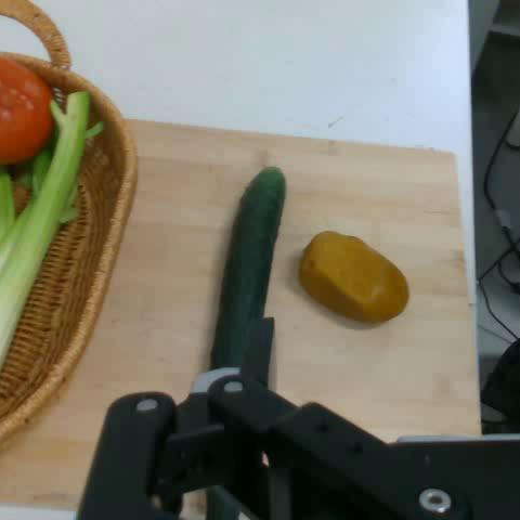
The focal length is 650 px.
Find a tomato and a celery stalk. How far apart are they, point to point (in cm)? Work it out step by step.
Tomato: pixel (3, 105), depth ≈ 51.4 cm
Celery stalk: pixel (20, 261), depth ≈ 47.7 cm
Difference across the image ≈ 12.4 cm
Depth difference = 51.4 - 47.7 = 3.7 cm
Total distance = √(difference across the image² + depth difference²) = √(12.4² + 3.7²) = 12.9 cm
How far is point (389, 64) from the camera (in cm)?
72.7
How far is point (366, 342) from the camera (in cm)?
53.3
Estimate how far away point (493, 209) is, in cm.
169.6
